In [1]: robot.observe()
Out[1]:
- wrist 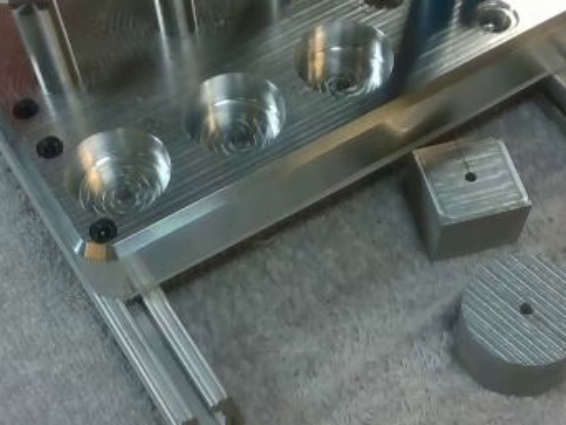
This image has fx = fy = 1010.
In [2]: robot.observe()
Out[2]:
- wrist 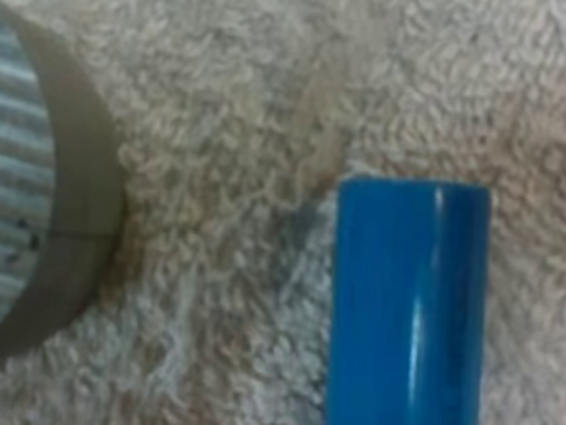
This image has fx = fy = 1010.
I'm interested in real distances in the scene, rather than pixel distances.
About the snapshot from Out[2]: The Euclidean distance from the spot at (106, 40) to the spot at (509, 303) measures 0.06m.
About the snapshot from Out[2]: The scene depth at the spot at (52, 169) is 0.10m.
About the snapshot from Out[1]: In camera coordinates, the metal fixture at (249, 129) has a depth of 0.41m.
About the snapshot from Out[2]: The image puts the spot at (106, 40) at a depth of 0.13m.
